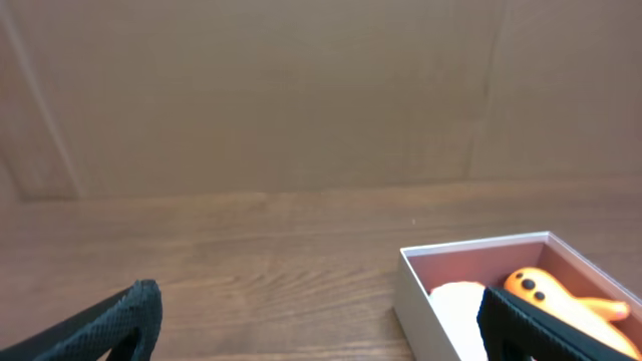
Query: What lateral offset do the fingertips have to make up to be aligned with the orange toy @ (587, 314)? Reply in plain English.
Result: Estimate: 0.262 meters right.
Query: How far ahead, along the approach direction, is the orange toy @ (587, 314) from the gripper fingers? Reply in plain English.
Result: 0.159 meters along the approach axis.
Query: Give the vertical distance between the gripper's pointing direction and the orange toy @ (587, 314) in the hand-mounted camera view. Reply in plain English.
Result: Target offset 0.186 meters down.
